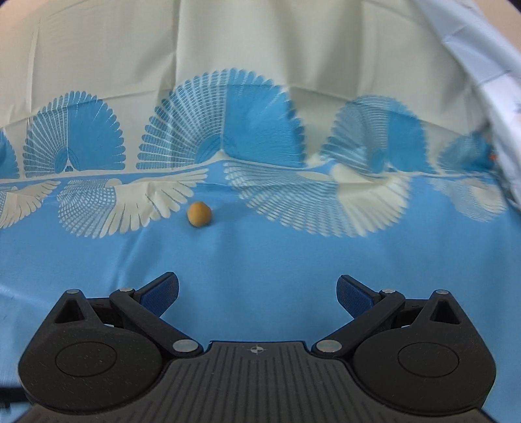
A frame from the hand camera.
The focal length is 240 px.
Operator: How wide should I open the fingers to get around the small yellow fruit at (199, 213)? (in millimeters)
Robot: 26 millimeters
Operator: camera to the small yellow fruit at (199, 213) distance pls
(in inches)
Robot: 9.9 inches
